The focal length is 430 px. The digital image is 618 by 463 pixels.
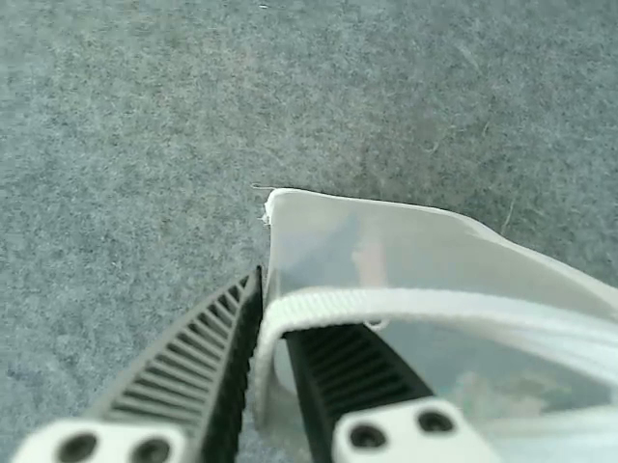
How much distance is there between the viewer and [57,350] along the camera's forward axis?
280 millimetres

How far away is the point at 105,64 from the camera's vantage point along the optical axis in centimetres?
31.6

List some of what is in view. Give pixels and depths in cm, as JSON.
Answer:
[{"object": "pouch", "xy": [415, 251], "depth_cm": 28.2}]

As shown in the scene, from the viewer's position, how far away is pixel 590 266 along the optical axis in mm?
318

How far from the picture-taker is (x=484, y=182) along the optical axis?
32.3cm

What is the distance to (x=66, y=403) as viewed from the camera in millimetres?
276

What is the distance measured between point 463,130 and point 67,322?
0.31 m

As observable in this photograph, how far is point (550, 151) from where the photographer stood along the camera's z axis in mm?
331

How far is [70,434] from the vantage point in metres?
0.07

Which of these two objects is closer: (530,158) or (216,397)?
(216,397)

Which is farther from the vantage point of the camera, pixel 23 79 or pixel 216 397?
pixel 23 79

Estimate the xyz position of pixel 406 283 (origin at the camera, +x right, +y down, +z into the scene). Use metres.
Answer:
(0.059, 0.028, 0.266)

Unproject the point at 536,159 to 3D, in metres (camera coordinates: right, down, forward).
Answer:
(0.171, -0.058, 0.329)

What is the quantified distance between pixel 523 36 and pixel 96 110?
0.33 meters

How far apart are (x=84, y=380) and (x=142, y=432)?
0.797 feet

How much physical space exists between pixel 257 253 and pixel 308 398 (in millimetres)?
210

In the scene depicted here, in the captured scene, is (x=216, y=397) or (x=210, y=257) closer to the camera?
(x=216, y=397)

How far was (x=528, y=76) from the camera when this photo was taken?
1.118ft
